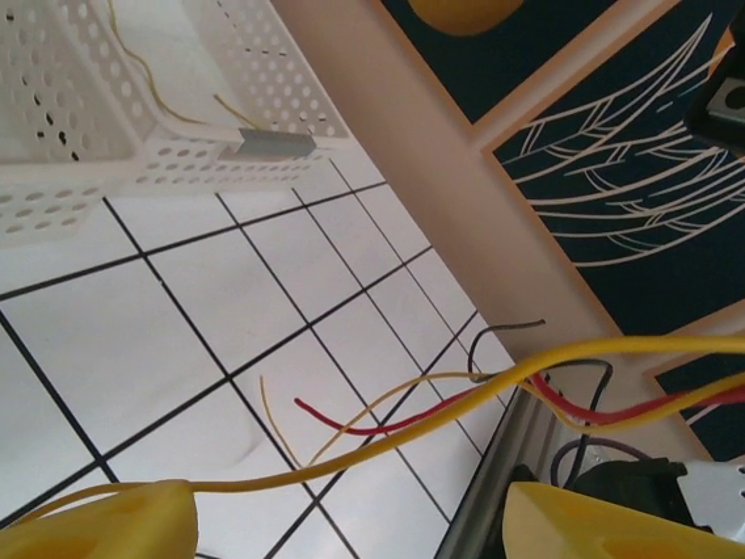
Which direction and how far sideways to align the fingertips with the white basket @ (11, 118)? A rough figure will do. 209 mm to the left
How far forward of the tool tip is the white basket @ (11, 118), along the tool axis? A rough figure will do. ~270 mm
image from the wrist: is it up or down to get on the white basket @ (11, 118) up
